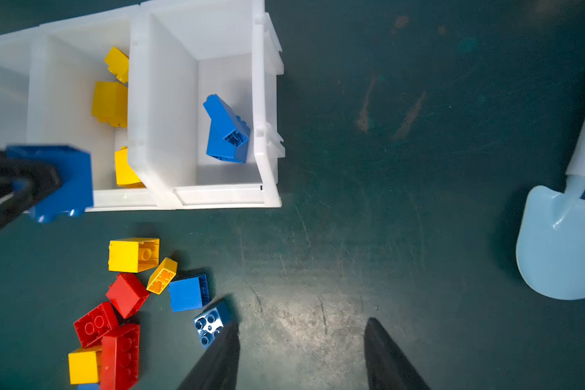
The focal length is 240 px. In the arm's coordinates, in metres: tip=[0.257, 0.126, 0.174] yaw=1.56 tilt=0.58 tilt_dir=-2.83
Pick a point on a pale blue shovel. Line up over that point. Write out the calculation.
Pale blue shovel: at (571, 228)
Where the gripper would land: (323, 263)
Error right in the image ~ 0.222 m
Error up in the image ~ 0.035 m
Image right, in the arm's axes = (cos(yaw), sin(yaw)) = (cos(1.56), sin(1.56)) = (0.011, 1.000)
Image up, in the arm's axes = (-sin(yaw), cos(yaw)) = (-1.000, 0.011)
Move = error right * image right + error up * image up = 0.222 * (0.011, 1.000) + 0.035 * (-1.000, 0.011) = (-0.033, 0.222) m
New position = tip + move = (0.257, 0.126) + (-0.033, 0.222) = (0.224, 0.348) m
Distance to move = sqrt((-0.033)**2 + 0.222**2) = 0.224 m
Lined up to begin with (within 0.02 m)? 0.224 >= 0.02, so no
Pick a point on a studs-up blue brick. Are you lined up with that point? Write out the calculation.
Studs-up blue brick: at (210, 322)
Where the gripper would land: (323, 263)
Error right in the image ~ -0.120 m
Error up in the image ~ -0.060 m
Image right, in the arm's axes = (cos(yaw), sin(yaw)) = (cos(1.56), sin(1.56)) = (0.011, 1.000)
Image up, in the arm's axes = (-sin(yaw), cos(yaw)) = (-1.000, 0.011)
Move = error right * image right + error up * image up = -0.120 * (0.011, 1.000) + (-0.060) * (-1.000, 0.011) = (0.059, -0.121) m
New position = tip + move = (0.257, 0.126) + (0.059, -0.121) = (0.316, 0.005) m
Distance to move = sqrt(0.059**2 + (-0.121)**2) = 0.135 m
Lined up (within 0.02 m)? 0.135 >= 0.02, so no
